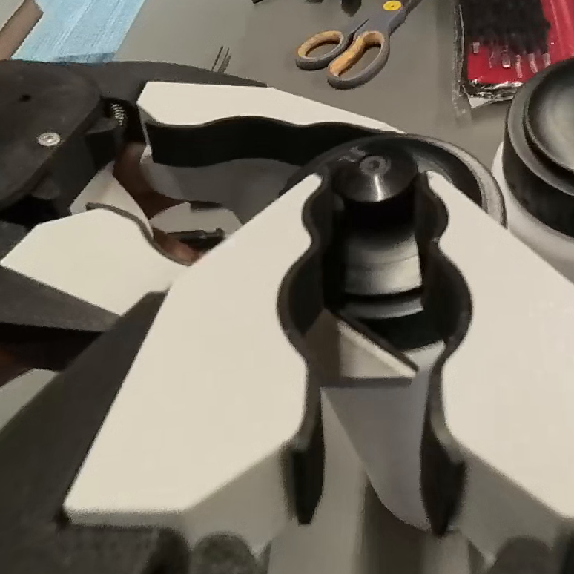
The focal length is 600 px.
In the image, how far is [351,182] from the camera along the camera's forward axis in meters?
0.145

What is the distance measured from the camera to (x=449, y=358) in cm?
8.2

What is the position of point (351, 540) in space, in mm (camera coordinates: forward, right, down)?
(314, 38, 126)

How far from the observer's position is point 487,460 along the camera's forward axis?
0.224 ft

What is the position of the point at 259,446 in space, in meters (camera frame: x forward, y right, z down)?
(0.074, -0.002, 0.018)

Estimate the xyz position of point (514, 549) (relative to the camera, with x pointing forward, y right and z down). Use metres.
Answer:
(0.060, 0.023, 0.026)

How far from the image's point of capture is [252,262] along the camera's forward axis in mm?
103

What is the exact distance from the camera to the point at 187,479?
2.82 inches

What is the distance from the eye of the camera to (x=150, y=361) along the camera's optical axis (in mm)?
87

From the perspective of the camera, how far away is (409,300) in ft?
0.460

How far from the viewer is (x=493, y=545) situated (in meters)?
0.073

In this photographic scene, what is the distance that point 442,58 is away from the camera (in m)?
0.494
